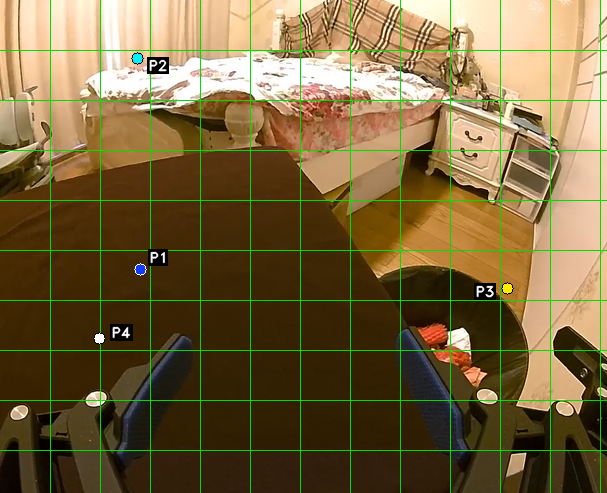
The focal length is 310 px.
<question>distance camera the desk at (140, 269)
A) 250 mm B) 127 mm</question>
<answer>A</answer>
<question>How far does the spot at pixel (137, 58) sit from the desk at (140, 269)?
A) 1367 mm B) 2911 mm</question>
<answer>B</answer>
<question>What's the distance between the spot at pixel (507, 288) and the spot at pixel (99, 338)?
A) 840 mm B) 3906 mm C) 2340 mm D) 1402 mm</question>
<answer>D</answer>
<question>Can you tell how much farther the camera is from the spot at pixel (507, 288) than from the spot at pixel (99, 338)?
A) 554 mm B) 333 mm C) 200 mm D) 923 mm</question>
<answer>D</answer>
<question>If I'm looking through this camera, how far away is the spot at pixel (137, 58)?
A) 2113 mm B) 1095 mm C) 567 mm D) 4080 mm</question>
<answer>A</answer>
